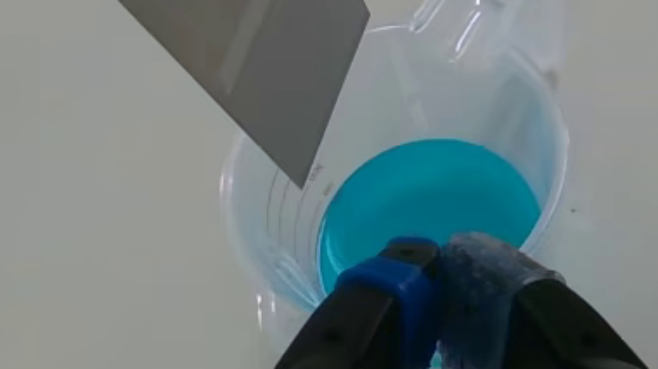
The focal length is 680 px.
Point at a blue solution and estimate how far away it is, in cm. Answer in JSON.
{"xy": [432, 189], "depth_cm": 25.0}
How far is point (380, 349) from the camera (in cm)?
9.6
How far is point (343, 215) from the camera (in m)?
0.250
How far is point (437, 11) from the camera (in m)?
0.209
